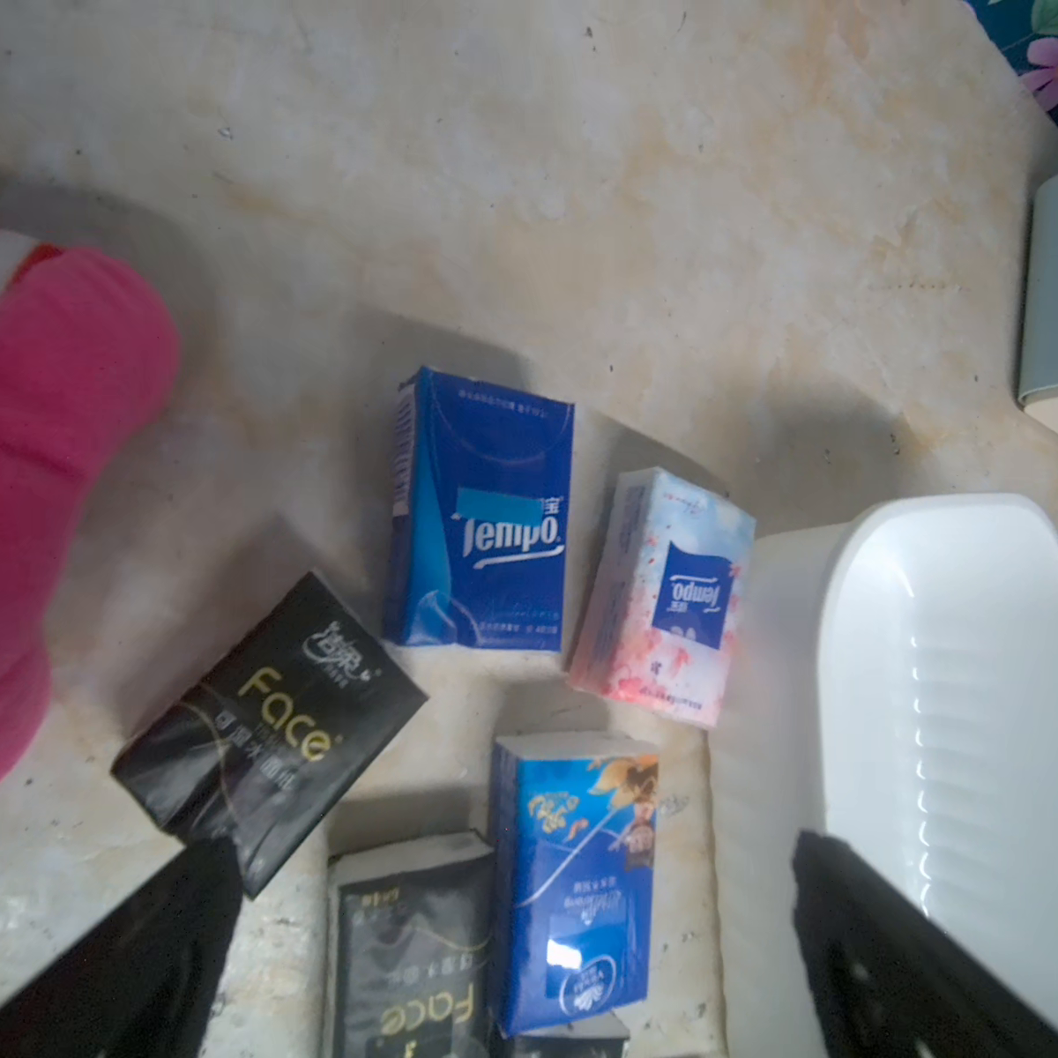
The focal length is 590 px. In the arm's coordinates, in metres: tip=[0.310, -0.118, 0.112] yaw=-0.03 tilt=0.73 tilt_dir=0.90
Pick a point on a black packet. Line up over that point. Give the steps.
Black packet: pixel (413, 963)
Going straight down, the gripper lands at: (398, 752)
Error right in the picture ~ 0.006 m
Error up in the picture ~ -0.053 m
Picture right, in the arm's axes = (cos(yaw), sin(yaw)) = (cos(-0.03), sin(-0.03)) = (1.000, -0.030)
Picture up, in the arm's axes = (-sin(yaw), cos(yaw)) = (0.030, 1.000)
Move = error right * picture right + error up * picture up = 0.006 * (1.000, -0.030) + (-0.053) * (0.030, 1.000) = (0.004, -0.053) m
Target = tip + move = (0.310, -0.118) + (0.004, -0.053) = (0.314, -0.171) m
Length of the move = sqrt(0.004**2 + (-0.053)**2) = 0.053 m
Lined up already (within 0.02 m)? 0.053 >= 0.02, so no
